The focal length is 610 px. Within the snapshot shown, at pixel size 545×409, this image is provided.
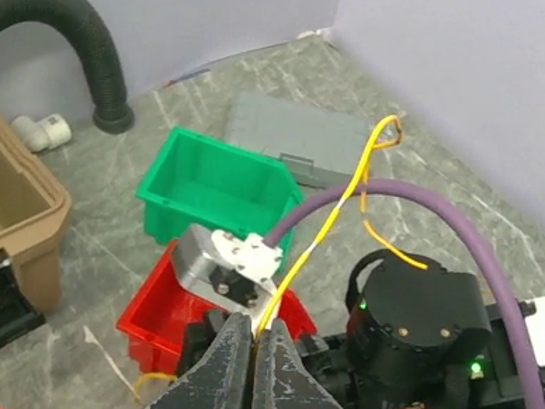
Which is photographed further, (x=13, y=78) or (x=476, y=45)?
(x=476, y=45)

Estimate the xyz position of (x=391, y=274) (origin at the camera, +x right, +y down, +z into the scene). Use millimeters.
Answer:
(63, 37, 316)

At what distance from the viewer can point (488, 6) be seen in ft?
2.783

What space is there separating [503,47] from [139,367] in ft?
2.112

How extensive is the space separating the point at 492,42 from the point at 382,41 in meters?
0.200

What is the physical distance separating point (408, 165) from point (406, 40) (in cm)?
21.4

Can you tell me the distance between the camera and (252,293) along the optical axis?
0.309 metres

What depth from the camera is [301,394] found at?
0.303 feet

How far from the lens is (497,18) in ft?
2.774

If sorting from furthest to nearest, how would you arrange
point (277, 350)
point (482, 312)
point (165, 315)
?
point (165, 315) → point (482, 312) → point (277, 350)

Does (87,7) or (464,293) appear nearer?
(464,293)

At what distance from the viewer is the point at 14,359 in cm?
60.6

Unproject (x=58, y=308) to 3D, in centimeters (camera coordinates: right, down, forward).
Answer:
(-23.0, 11.2, 64.9)

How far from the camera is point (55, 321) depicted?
64.1cm

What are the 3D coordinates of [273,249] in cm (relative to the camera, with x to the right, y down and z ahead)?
(0.1, 2.5, 32.6)

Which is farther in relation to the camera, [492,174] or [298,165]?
[492,174]

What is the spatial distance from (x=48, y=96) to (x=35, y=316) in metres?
0.381

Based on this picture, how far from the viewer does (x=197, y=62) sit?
92.9 cm

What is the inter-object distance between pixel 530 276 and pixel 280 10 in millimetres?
547

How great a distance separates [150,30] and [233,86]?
0.158m

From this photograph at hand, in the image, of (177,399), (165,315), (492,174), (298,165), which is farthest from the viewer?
(492,174)

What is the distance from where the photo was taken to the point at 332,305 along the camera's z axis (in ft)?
2.364

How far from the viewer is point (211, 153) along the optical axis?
750 millimetres
